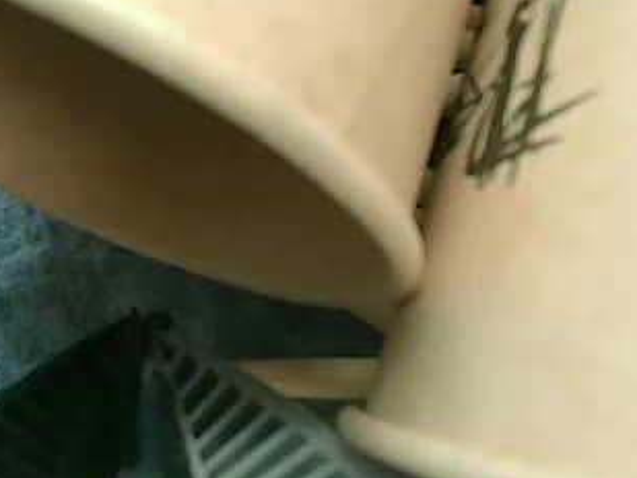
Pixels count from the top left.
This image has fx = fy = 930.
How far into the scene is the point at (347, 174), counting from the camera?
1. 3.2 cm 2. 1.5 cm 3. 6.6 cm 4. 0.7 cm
3.
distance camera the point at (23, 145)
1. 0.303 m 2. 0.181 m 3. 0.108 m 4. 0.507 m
3.
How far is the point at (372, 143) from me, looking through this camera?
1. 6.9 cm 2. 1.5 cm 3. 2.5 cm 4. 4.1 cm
1.
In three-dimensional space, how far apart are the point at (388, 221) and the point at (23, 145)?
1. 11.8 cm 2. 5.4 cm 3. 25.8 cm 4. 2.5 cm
2.
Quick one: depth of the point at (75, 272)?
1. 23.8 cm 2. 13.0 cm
2.
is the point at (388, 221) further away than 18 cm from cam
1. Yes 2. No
2.
